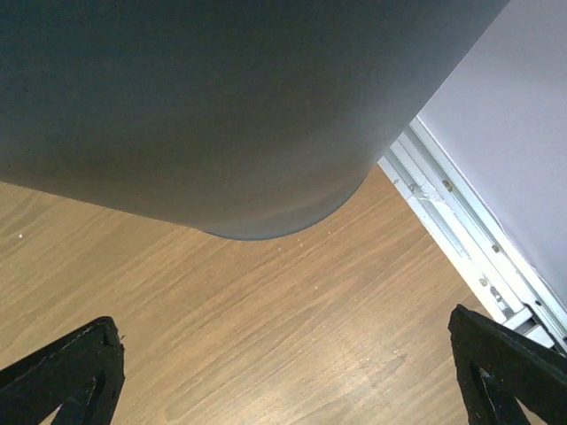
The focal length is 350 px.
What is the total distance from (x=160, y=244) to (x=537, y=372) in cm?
27.2

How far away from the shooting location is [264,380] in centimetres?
28.1

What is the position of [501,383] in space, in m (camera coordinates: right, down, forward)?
(0.046, 0.036, 0.072)

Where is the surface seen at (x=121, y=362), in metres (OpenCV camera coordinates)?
(-0.046, 0.042, 0.097)

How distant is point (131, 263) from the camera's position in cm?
28.9

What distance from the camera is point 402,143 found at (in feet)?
1.021

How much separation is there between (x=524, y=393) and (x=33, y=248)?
0.345 meters

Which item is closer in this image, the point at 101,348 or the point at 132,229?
the point at 101,348

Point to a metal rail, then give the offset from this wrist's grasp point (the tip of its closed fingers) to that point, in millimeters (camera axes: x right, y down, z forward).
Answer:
[469,238], offset (164, -11, 212)

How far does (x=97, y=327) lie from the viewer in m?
0.087

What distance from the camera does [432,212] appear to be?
303mm

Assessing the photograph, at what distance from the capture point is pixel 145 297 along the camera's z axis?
28.7 cm

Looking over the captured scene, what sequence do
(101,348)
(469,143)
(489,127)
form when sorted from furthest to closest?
(469,143), (489,127), (101,348)

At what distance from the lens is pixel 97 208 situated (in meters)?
0.293

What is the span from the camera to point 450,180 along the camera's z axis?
0.321m

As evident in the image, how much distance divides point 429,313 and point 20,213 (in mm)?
354

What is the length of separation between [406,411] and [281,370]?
0.106 meters
